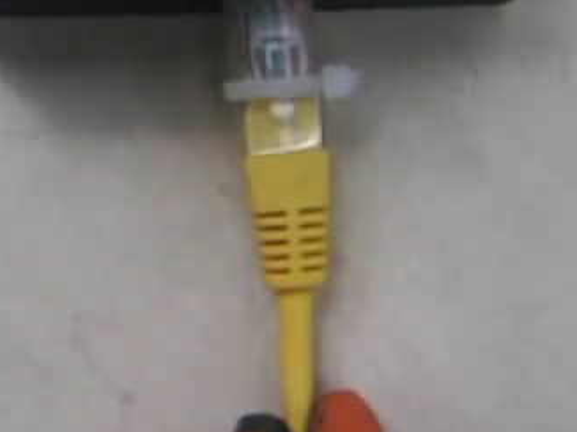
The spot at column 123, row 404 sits 0.124 m from the camera.
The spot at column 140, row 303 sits 0.124 m from the camera.
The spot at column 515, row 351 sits 0.131 m from the camera.
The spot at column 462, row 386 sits 0.130 m from the camera.
